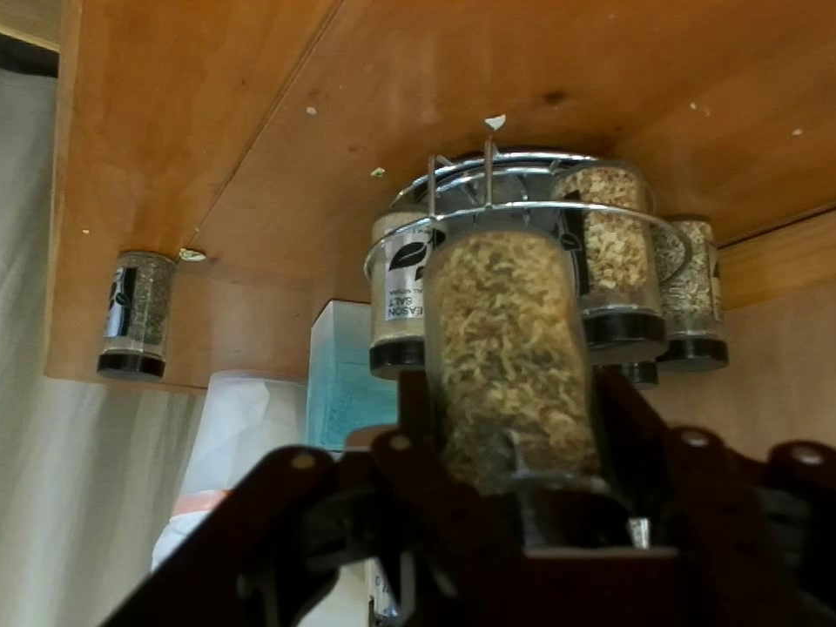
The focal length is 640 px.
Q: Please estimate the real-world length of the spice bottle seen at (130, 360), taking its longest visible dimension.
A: Somewhere around 9.4 centimetres.
